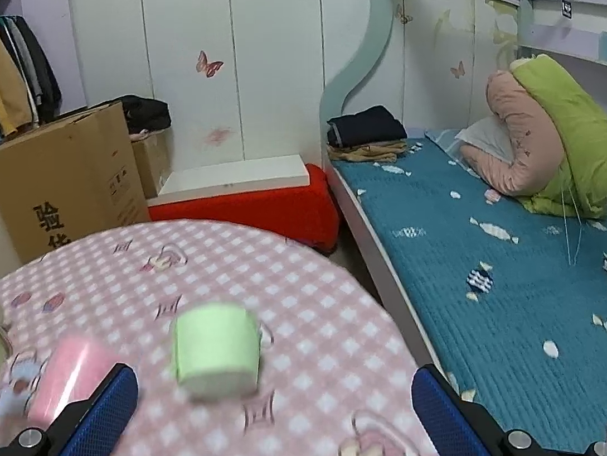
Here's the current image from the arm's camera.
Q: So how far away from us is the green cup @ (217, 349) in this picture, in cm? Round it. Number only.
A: 20
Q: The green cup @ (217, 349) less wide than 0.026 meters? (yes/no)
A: no
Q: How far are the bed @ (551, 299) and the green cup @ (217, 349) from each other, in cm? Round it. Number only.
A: 81
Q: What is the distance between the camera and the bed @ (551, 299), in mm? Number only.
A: 617
